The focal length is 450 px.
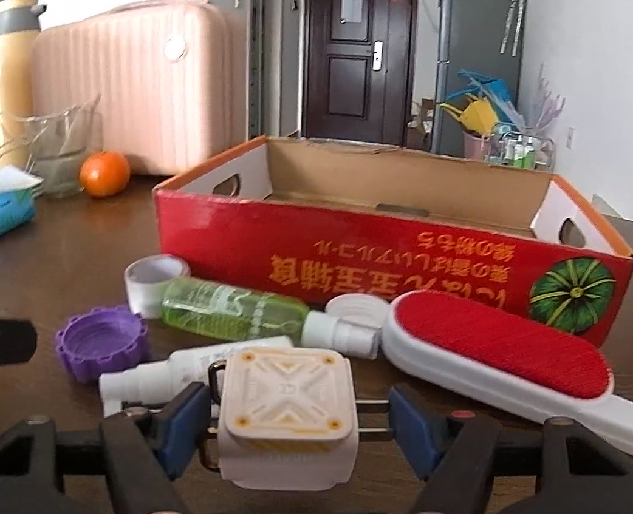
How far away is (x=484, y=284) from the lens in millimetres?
268

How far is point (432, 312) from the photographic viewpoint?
0.236 m

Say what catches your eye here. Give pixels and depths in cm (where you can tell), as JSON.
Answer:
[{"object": "plug", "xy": [284, 421], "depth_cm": 11.6}, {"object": "tape", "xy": [157, 284]}, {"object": "red box", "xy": [390, 260], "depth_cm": 27.6}]

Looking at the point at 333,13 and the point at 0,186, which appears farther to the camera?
the point at 333,13

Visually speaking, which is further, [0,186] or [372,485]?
[0,186]

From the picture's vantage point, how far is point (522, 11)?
2.432 m

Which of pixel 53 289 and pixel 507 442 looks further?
pixel 53 289

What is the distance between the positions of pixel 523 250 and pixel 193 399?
0.700 feet

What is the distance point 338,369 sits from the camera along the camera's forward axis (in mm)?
134

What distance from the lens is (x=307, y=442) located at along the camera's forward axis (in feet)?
0.368

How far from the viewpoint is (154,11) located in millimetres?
474

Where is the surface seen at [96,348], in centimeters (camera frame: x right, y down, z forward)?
(-12.7, 5.1, 23.5)

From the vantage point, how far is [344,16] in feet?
13.953

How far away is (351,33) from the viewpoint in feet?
14.144

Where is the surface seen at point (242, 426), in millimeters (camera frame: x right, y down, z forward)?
(-19, 45, 113)

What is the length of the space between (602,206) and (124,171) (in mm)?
1384

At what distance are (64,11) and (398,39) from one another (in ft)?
10.378

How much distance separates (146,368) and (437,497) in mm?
173
